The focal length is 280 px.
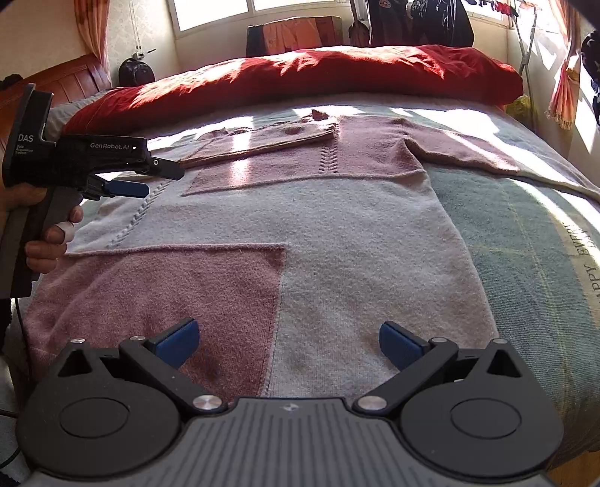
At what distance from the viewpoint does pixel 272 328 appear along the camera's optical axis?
173mm

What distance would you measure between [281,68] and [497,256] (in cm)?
75.7

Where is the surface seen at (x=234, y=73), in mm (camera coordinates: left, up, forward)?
(172, 563, 713)

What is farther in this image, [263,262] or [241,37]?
[241,37]

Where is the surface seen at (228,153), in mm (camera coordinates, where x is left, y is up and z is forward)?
(87, 149, 373)

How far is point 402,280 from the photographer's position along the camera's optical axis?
0.598ft

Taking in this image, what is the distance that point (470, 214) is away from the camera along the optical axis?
22.9cm

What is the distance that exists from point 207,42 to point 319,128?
2.52 meters

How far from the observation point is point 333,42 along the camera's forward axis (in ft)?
4.73

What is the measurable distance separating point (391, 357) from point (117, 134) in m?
1.15

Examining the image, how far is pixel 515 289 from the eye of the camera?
16.2 cm

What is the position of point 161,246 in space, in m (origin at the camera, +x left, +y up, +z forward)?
(0.120, 0.010, 0.241)

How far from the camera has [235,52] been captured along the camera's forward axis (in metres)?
1.99

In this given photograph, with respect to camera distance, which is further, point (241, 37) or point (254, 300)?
point (241, 37)

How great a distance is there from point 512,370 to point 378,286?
123 millimetres

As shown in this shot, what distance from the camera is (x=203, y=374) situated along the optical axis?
0.15 meters

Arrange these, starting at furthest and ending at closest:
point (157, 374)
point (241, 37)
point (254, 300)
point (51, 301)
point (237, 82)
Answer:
point (241, 37)
point (237, 82)
point (51, 301)
point (254, 300)
point (157, 374)

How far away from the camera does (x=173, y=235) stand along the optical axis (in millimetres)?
257

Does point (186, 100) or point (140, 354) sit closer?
point (140, 354)

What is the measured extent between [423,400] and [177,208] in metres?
0.30

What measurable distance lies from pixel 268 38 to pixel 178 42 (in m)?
1.25

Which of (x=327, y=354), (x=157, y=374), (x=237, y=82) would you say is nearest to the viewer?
(x=157, y=374)

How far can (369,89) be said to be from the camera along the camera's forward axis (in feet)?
2.15
